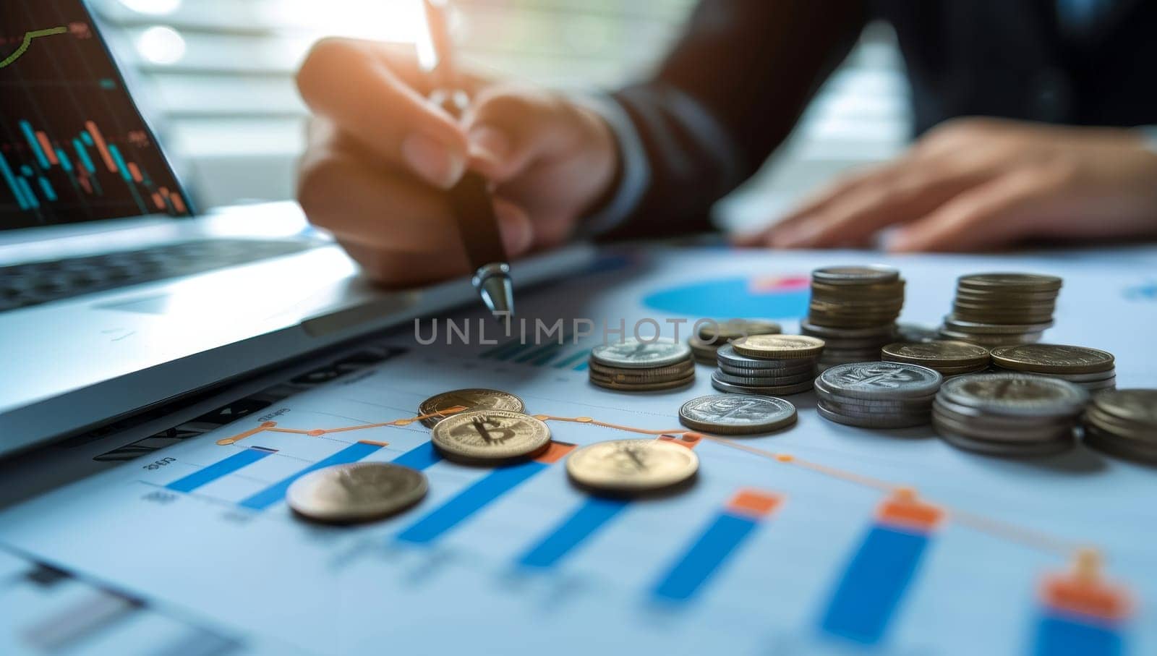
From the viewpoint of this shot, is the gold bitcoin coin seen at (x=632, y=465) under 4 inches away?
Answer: No
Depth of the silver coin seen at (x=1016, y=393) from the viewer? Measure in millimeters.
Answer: 178 millimeters
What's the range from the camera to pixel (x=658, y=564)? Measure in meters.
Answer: 0.14 meters
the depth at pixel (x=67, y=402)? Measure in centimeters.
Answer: 18 centimeters
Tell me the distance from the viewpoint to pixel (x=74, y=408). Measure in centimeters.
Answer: 18 centimeters
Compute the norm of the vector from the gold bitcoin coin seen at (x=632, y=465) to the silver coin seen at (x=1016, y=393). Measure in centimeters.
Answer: 8 centimeters
